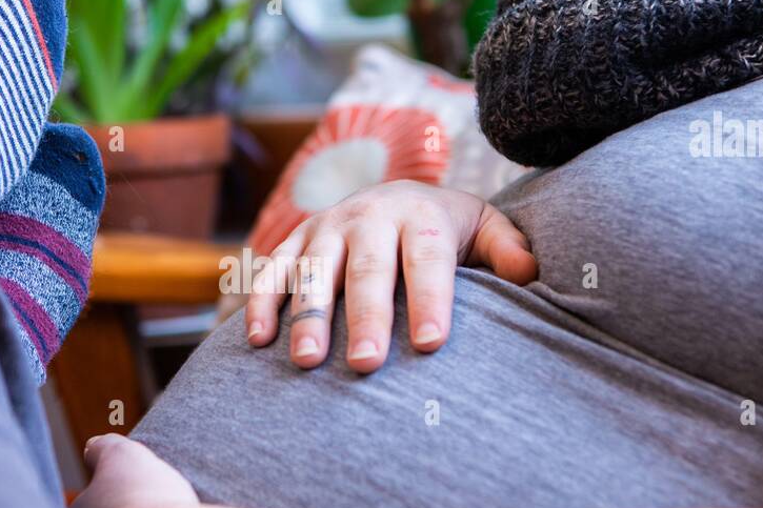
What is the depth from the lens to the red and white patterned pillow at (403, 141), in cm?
122.0
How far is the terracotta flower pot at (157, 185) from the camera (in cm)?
152.3
